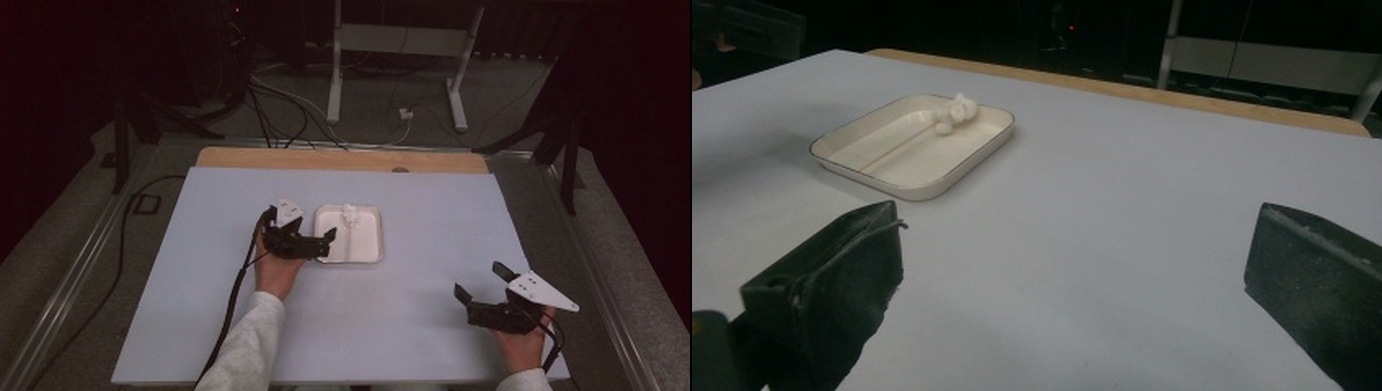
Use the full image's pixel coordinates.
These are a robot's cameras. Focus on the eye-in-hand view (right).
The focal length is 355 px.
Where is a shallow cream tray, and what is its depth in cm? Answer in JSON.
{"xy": [926, 194], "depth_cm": 26.9}
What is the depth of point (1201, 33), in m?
1.509
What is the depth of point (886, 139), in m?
0.359
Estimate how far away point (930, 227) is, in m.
0.254
